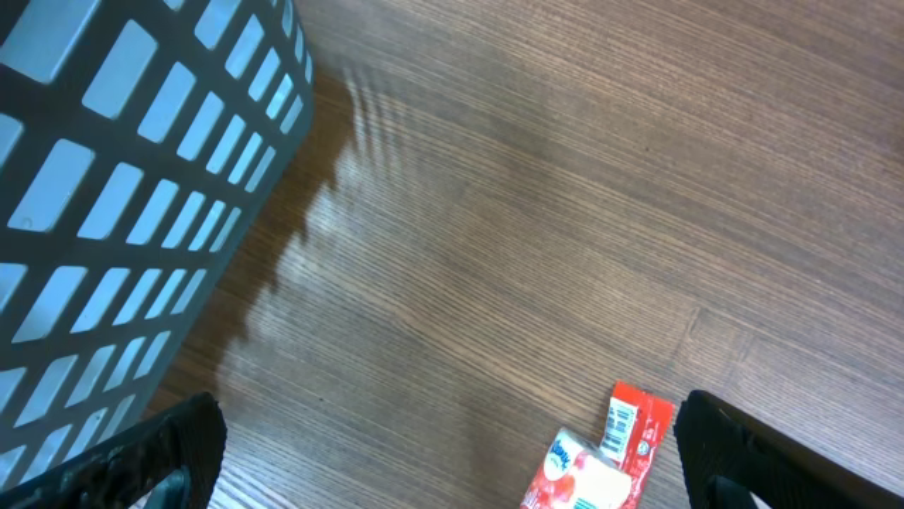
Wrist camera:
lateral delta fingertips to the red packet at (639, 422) Right by 11.2cm
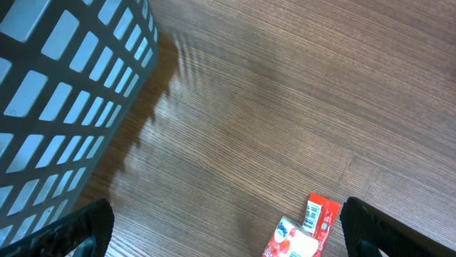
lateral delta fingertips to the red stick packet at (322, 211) Right by 11.0cm
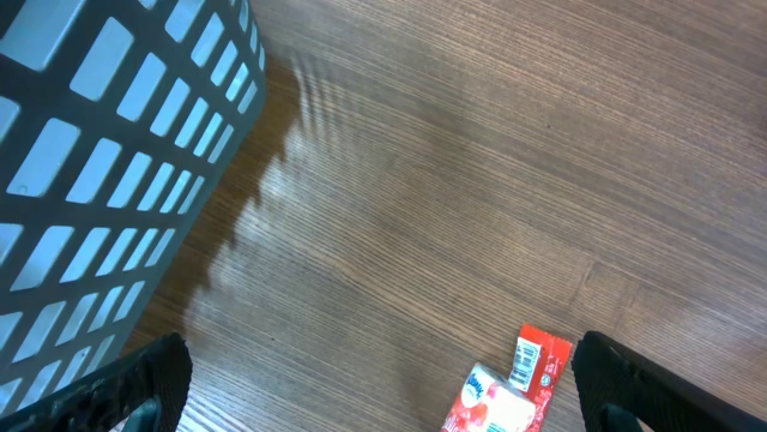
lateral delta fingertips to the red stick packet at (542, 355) Right by 11.0cm
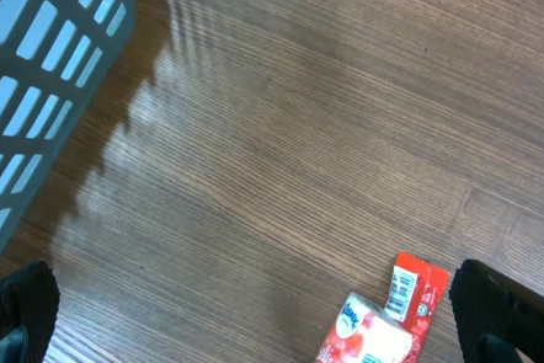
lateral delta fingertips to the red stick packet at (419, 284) Right by 11.0cm
